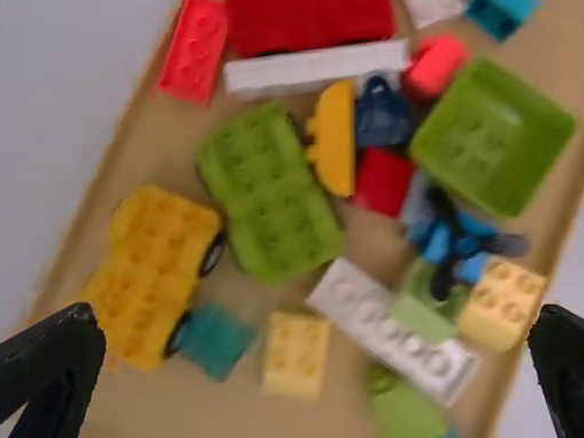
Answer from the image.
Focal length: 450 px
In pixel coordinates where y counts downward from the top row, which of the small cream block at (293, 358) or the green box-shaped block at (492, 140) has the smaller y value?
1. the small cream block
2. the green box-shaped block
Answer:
2.
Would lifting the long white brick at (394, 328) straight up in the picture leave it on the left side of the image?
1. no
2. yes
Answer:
1.
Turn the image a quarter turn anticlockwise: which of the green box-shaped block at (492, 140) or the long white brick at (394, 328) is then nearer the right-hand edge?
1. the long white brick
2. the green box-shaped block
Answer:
1.
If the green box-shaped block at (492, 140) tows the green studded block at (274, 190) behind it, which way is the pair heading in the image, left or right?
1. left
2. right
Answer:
2.
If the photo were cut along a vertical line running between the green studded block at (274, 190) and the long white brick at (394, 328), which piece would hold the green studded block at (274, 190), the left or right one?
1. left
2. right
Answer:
1.
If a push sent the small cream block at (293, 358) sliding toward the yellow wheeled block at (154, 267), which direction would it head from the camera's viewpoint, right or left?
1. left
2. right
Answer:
1.
